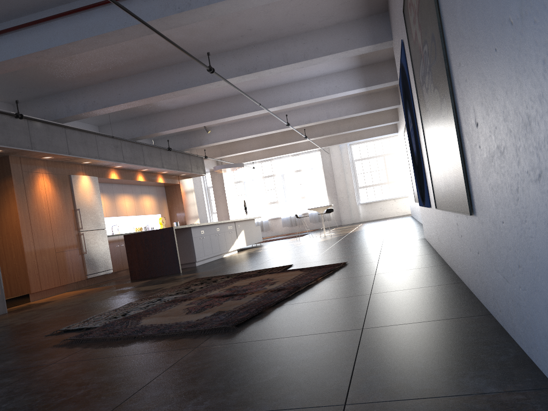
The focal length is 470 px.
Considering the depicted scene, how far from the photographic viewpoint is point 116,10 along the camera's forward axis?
6026 millimetres

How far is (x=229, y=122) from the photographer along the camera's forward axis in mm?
14640

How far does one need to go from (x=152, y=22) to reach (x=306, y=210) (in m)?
17.5

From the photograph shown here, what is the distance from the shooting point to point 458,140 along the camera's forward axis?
109 inches

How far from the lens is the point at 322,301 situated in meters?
4.03

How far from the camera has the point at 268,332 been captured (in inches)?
127

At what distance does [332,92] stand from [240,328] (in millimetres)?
8748

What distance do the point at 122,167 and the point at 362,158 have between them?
13.2m

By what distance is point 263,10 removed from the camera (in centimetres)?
733

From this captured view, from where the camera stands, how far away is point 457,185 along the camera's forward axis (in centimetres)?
317

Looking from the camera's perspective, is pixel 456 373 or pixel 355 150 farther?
pixel 355 150

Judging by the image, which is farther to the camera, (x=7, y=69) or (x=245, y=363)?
(x=7, y=69)

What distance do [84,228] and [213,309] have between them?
23.5 feet

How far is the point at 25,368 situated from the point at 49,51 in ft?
15.3

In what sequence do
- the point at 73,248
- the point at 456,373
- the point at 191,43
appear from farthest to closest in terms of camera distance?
the point at 73,248
the point at 191,43
the point at 456,373

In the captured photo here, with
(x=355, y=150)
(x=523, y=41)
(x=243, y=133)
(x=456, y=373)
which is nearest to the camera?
(x=523, y=41)

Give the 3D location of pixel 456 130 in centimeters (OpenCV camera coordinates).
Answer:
(95, -50, 278)

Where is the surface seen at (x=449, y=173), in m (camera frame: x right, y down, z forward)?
(1.14, -0.31, 3.48)

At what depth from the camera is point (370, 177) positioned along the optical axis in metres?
22.7

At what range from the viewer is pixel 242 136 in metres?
14.8

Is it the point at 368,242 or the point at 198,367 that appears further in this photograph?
the point at 368,242

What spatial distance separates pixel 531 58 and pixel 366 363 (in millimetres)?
1498

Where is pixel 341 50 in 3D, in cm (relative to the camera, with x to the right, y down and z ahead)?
(82, -291, 833)
